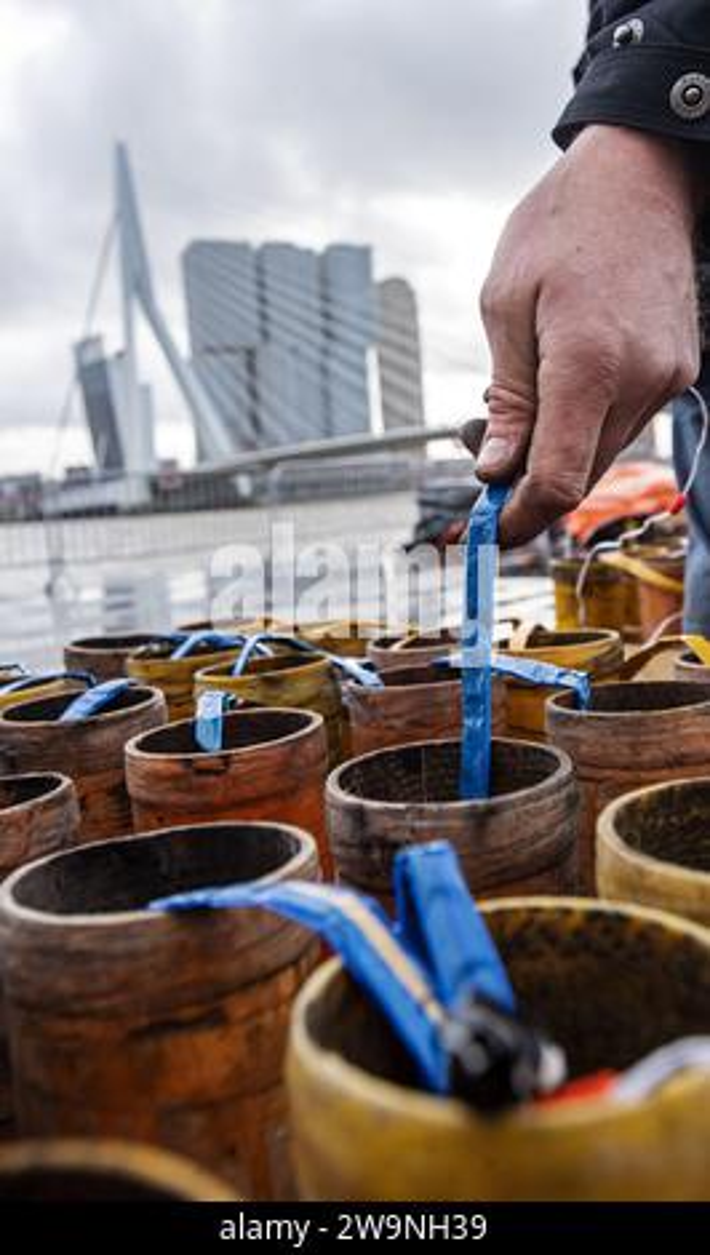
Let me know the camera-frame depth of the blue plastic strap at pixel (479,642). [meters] approximately 0.609 meters
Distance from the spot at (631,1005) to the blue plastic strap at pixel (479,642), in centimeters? approximately 17.6 centimeters
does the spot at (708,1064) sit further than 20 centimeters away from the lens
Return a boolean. true
